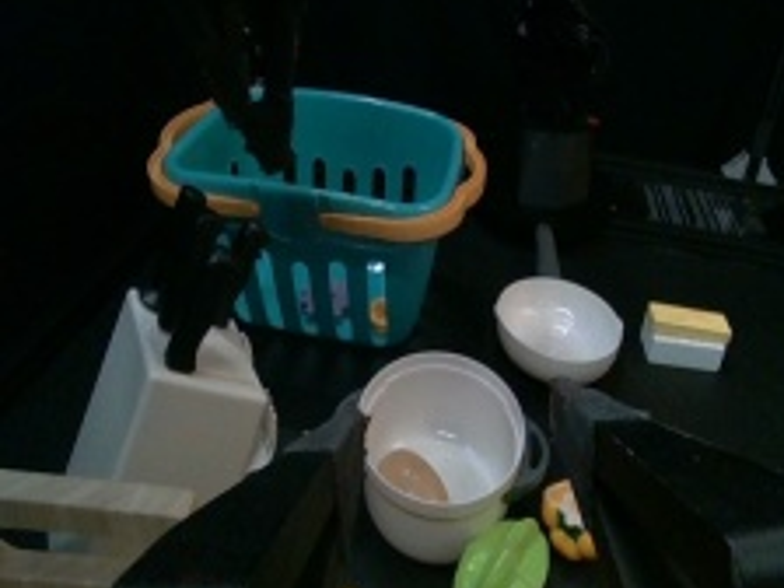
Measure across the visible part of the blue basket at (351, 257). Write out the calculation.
Physical size ≈ 24.1 cm
Edges: (152, 179), (440, 236)
Size in pixels = sqrt((440 - 152)^2 + (236 - 179)^2) = 294 px
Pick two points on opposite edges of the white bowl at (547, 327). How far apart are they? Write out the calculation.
Physical size ≈ 12.2 cm
Edges: (495, 310), (617, 351)
Size in pixels = sqrt((617 - 495)^2 + (351 - 310)^2) = 129 px
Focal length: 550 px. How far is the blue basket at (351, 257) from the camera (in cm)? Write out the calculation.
Distance from the camera = focal length * physical size / size in pixels = 550 * 24.1 / 294 = 45.1 cm
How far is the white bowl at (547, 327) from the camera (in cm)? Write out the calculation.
Distance from the camera = focal length * physical size / size in pixels = 550 * 12.2 / 129 = 52.0 cm
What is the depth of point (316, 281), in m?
0.49
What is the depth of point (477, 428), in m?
0.44
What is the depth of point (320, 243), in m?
0.46
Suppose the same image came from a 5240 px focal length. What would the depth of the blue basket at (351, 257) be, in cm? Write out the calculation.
Distance from the camera = focal length * physical size / size in pixels = 5240 * 24.1 / 294 = 429.5 cm
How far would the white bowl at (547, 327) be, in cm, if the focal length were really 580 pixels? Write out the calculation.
Distance from the camera = focal length * physical size / size in pixels = 580 * 12.2 / 129 = 54.9 cm
